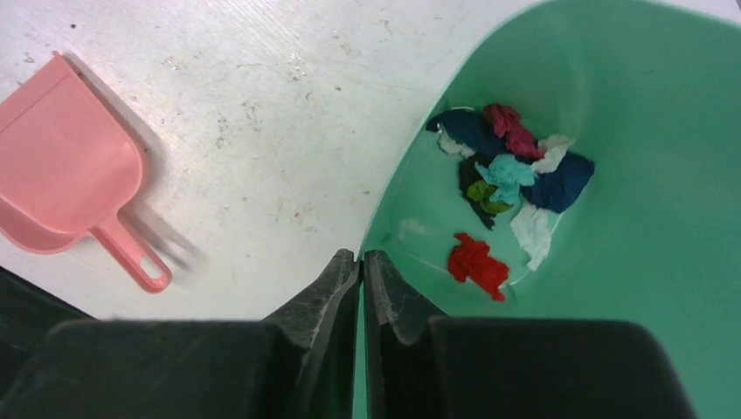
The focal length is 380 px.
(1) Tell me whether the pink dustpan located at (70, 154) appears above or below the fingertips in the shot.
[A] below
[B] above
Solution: B
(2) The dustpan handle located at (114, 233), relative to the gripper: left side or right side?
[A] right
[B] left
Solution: B
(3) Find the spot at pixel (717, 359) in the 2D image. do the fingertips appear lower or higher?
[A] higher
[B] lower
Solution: A
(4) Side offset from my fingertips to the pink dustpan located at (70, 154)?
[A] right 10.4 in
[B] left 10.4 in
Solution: B
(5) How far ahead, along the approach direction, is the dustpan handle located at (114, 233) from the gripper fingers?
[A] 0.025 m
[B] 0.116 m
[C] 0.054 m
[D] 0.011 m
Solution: B
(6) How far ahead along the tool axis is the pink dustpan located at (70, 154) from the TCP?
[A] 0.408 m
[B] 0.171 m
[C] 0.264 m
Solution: B
